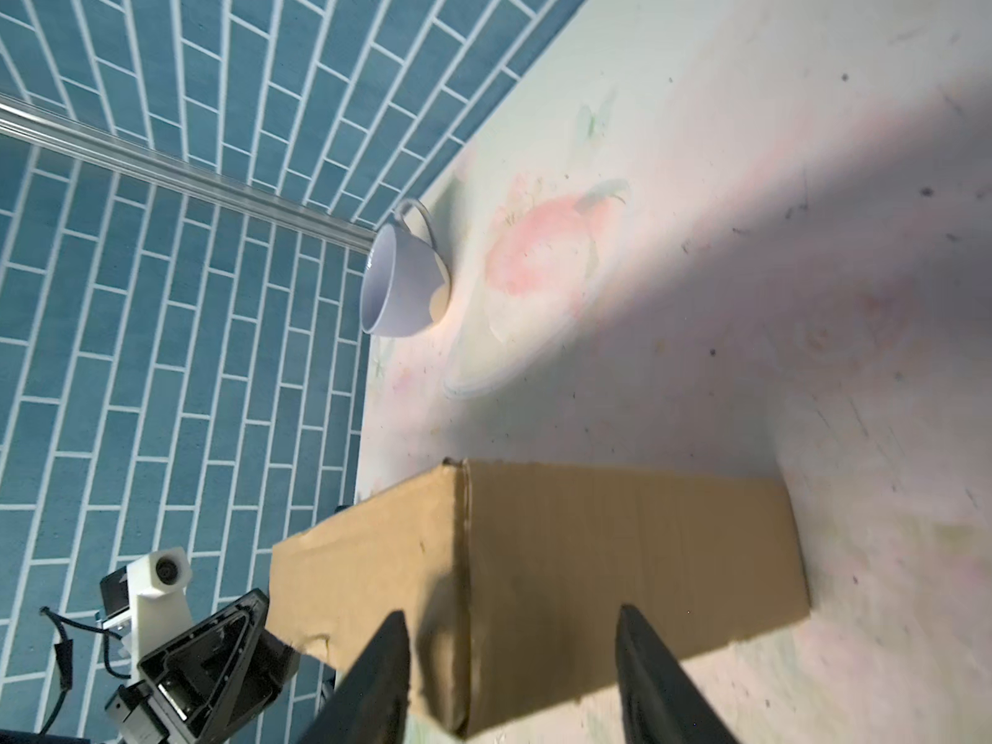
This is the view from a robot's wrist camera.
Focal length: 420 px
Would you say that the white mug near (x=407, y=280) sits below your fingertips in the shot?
No.

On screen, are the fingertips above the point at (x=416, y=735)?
Yes.

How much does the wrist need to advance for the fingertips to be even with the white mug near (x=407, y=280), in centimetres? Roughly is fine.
Looks like 39 cm.

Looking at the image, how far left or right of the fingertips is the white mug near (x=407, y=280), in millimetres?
106 mm left to line up with the white mug near (x=407, y=280).

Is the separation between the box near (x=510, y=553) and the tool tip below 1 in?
Yes.

